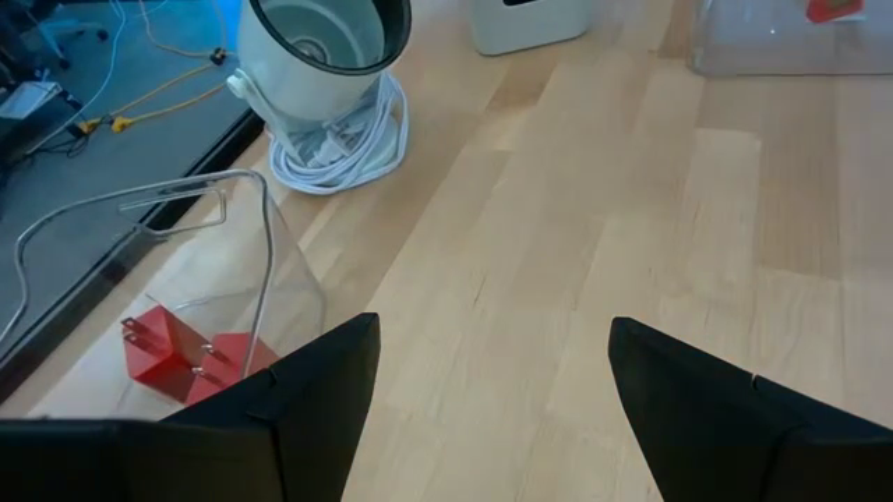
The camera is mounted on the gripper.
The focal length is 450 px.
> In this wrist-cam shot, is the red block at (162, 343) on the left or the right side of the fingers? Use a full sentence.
Measured against the claw, the red block at (162, 343) lies left.
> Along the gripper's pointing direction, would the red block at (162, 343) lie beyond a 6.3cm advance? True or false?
true
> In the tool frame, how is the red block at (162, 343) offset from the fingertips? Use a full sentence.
In the end effector's own frame, reaching the red block at (162, 343) takes a move of 18.2cm left, 8.5cm down and 13.6cm forward.
